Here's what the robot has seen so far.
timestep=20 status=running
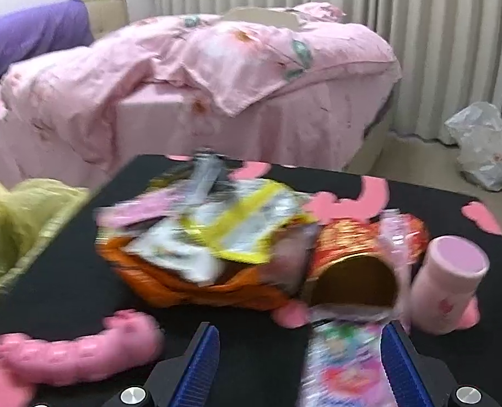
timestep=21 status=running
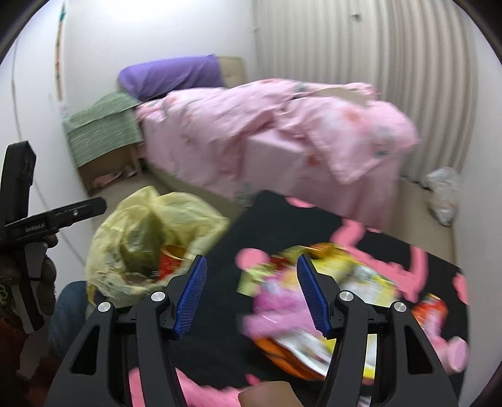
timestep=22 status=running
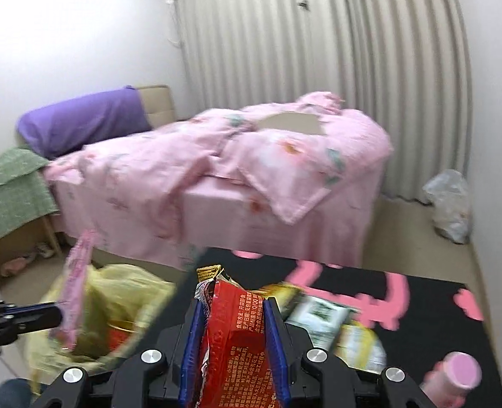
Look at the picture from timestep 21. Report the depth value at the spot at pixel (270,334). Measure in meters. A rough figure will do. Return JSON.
{"value_m": 0.15}

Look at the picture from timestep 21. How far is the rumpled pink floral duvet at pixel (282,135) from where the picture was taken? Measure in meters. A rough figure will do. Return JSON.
{"value_m": 0.51}

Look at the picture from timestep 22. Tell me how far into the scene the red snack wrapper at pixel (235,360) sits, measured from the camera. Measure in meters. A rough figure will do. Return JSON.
{"value_m": 0.10}

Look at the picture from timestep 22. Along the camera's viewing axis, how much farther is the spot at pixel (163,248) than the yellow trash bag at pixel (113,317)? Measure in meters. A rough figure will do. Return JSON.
{"value_m": 0.40}

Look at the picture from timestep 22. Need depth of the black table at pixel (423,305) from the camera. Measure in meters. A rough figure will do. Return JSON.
{"value_m": 0.34}

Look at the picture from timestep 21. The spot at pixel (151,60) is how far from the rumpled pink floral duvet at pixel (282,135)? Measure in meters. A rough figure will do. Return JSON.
{"value_m": 1.93}

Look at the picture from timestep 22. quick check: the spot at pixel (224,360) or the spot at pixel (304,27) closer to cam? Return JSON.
{"value": "spot at pixel (224,360)"}

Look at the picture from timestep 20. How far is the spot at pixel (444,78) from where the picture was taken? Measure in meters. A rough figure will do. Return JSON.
{"value_m": 1.81}

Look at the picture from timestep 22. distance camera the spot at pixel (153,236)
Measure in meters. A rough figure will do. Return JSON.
{"value_m": 0.82}

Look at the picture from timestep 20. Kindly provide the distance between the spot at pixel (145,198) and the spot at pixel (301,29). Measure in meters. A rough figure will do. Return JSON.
{"value_m": 0.73}

